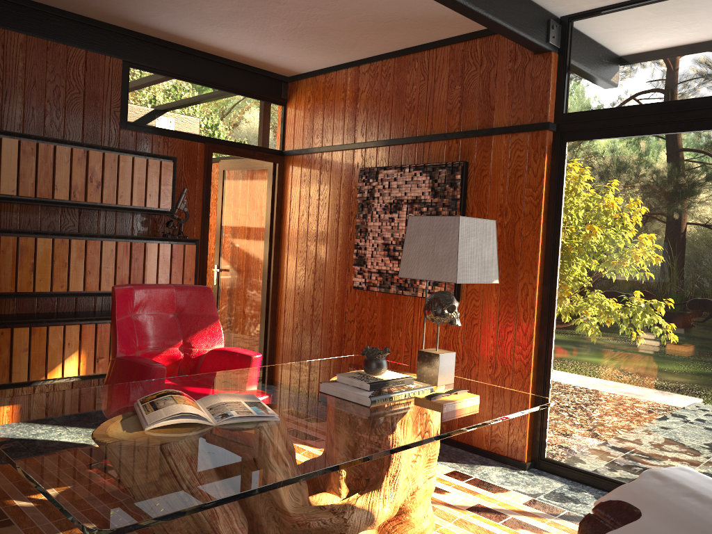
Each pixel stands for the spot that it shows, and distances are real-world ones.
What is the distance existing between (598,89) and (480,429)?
81.3 inches

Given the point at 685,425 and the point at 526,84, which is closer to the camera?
the point at 685,425

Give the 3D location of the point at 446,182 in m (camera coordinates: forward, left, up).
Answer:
(3.88, -0.57, 0.53)

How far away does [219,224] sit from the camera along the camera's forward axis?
5.50 meters

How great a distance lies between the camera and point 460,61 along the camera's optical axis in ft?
12.7

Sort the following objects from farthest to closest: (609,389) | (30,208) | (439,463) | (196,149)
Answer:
(196,149) → (30,208) → (439,463) → (609,389)

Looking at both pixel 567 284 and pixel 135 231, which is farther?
pixel 135 231

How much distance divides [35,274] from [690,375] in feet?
11.6

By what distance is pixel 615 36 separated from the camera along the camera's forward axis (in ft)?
10.7

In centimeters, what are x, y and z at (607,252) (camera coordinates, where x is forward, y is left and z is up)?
(329, -134, 8)

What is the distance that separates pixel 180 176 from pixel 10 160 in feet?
4.10

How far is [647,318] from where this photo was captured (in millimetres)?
3139

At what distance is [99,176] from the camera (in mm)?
3754

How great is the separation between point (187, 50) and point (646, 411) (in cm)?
376

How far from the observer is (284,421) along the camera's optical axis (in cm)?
202

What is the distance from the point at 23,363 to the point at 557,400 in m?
3.04

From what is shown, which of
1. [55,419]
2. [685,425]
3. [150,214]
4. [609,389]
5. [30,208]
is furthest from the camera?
[150,214]

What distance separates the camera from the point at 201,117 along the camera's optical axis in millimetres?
4597

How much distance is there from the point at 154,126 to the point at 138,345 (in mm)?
1851

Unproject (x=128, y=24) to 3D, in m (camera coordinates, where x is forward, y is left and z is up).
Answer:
(4.03, 1.49, 1.58)

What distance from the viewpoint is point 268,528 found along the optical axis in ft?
7.15

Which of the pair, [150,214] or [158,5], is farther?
[150,214]

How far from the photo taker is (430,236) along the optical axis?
261cm
